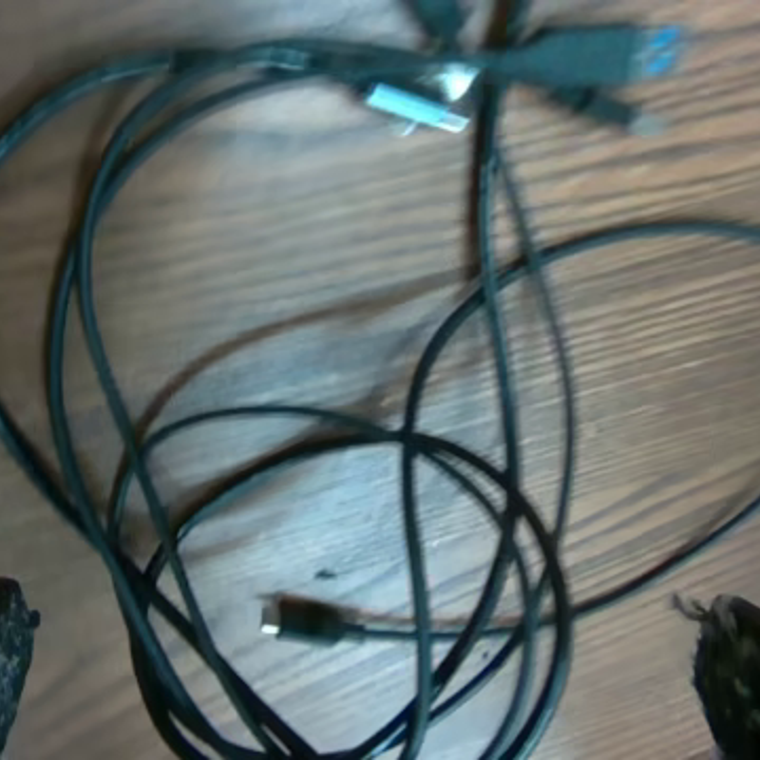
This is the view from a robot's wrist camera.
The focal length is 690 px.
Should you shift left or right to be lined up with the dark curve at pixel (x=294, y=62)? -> Easy: left.
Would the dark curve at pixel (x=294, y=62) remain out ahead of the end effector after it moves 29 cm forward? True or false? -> false
